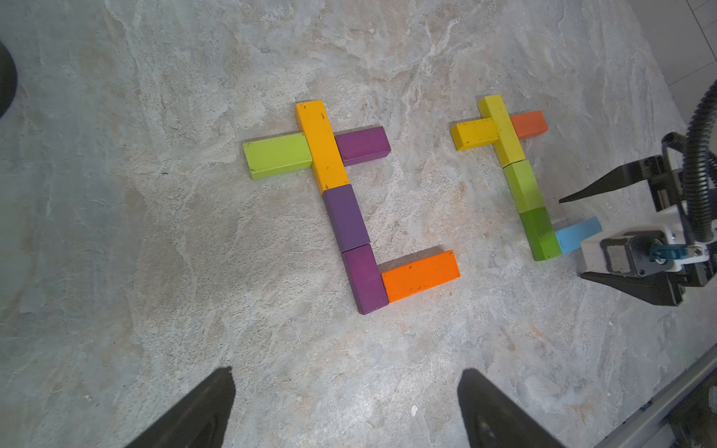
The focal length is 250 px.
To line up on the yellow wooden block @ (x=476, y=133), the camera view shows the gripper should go up.
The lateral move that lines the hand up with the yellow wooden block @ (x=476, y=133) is 0.157 meters to the right.
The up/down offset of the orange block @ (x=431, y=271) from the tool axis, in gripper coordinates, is 0.059 meters down.
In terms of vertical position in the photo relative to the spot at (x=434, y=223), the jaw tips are further down.
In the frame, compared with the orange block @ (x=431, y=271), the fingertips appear lower.
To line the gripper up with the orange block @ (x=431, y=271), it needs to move 0.085 meters to the right.
